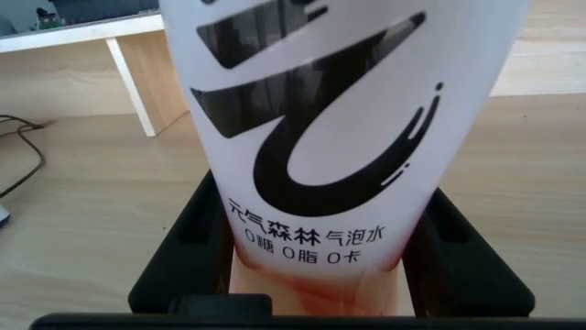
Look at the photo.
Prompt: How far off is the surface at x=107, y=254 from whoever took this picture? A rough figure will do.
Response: 280 millimeters.

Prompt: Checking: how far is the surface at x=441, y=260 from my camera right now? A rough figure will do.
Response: 75 millimeters.

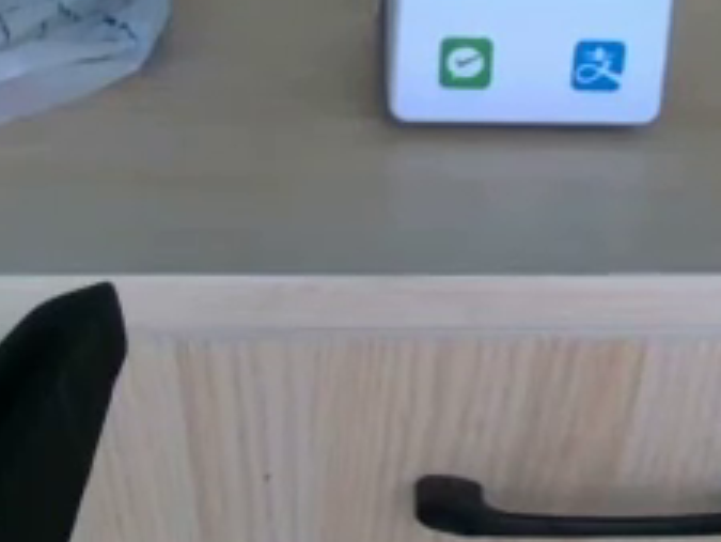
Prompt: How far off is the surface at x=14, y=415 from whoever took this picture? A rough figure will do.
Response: 101 millimeters.

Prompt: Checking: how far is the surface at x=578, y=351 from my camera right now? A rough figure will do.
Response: 298 millimeters.

